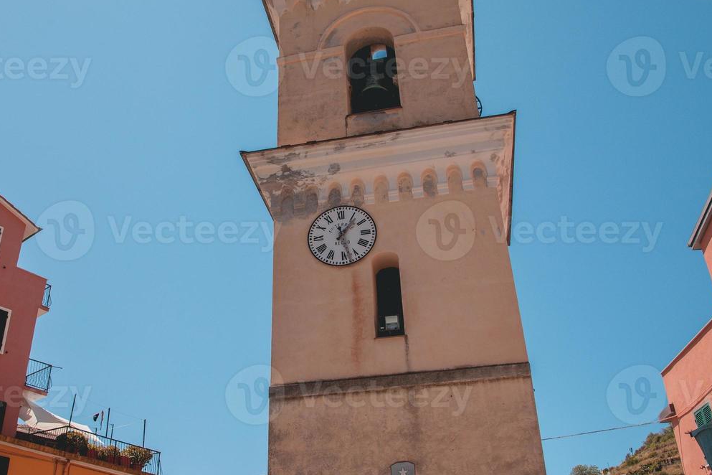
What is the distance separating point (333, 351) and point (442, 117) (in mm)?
5101

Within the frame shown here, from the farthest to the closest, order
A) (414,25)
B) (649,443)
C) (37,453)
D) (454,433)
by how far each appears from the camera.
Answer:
(649,443)
(37,453)
(414,25)
(454,433)

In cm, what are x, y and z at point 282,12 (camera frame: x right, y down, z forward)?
(-170, -513, 1578)

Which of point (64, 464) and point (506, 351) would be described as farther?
point (64, 464)

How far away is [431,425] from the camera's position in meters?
10.5

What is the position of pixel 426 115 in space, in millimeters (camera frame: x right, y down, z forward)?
(1363, -2360, 13604)

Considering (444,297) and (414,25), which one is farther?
(414,25)

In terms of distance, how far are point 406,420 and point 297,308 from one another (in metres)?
2.72

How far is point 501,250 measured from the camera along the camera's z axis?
11935 mm

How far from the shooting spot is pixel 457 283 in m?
11.7

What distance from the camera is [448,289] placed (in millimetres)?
11702

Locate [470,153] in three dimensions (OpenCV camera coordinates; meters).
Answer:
(2.06, -1.51, 12.69)

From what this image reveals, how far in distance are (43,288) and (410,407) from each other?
17026 millimetres

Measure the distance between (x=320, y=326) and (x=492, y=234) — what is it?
335cm

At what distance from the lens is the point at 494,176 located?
12.6m

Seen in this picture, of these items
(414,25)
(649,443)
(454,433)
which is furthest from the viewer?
(649,443)

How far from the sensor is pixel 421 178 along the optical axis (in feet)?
41.9

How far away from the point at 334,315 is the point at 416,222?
2245 mm

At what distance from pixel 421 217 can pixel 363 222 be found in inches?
41.6

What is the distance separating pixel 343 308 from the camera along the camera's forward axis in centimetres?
1183

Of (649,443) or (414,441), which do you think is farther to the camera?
(649,443)

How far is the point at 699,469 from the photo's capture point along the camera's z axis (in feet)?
63.2

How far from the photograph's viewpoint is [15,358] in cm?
2142
